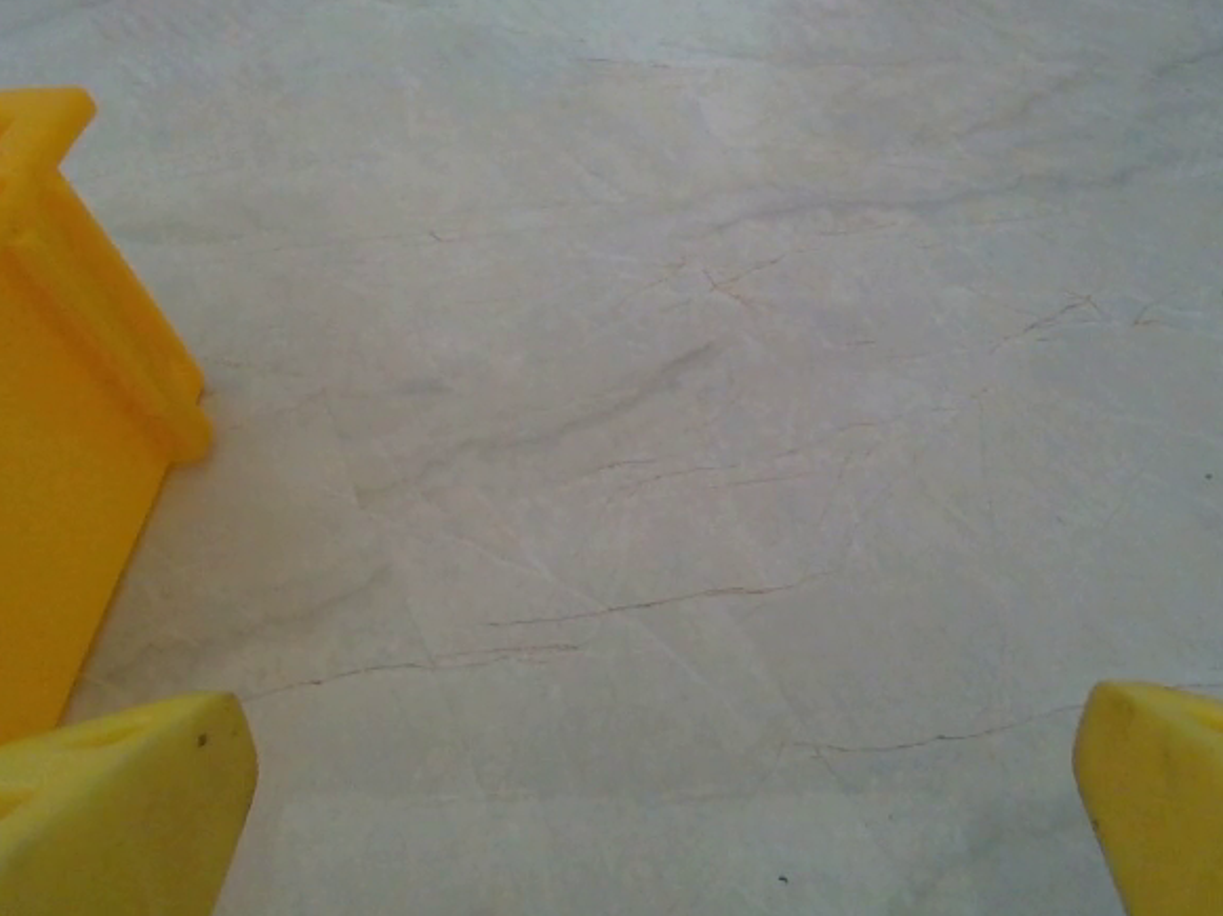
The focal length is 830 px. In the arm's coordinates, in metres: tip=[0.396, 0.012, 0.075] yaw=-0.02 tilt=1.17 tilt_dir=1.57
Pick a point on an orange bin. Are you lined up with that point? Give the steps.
Orange bin: at (91, 375)
Spot straight below the gripper: (676, 865)
Error right in the image ≈ -0.117 m
Error up in the image ≈ 0.083 m
Image right, in the arm's axes = (cos(yaw), sin(yaw)) = (cos(-0.02), sin(-0.02)) = (1.000, -0.020)
Image up, in the arm's axes = (-sin(yaw), cos(yaw)) = (0.020, 1.000)
Move = error right × image right + error up × image up = -0.117 × (1.000, -0.020) + 0.083 × (0.020, 1.000) = (-0.115, 0.085) m
New position = tip + move = (0.396, 0.012) + (-0.115, 0.085) = (0.281, 0.097) m
Distance to move = √((-0.115)² + 0.085²) = 0.143 m
Lined up (within 0.02 m)? 0.143 ≥ 0.02, so no
